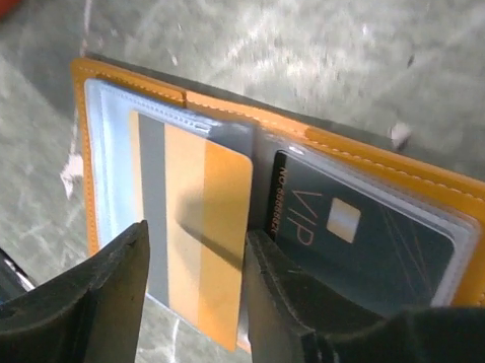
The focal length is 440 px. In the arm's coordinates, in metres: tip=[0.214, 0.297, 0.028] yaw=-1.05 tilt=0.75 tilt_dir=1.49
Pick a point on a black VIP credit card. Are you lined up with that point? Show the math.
Black VIP credit card: pixel (357, 244)
Where the gripper would land if it went straight down: (204, 225)
Offset right in the image ~ 0.051 m
Offset up in the image ~ 0.012 m (measured in the arm's xy plane; from this camera angle, the point appears below the landing spot)
Image right, in the arm's axes = (cos(yaw), sin(yaw)) = (cos(-1.05), sin(-1.05)) = (0.498, -0.867)
Image up, in the arm's axes = (-sin(yaw), cos(yaw)) = (0.867, 0.498)
Move = offset right * image right + offset up * image up = 0.051 * (0.498, -0.867) + 0.012 * (0.867, 0.498) = (0.036, -0.038) m
New position = tip + move = (0.214, 0.297) + (0.036, -0.038) = (0.250, 0.259) m
Length of the move = sqrt(0.036**2 + (-0.038)**2) = 0.052 m
Lined up (within 0.02 m)? 0.052 >= 0.02, so no
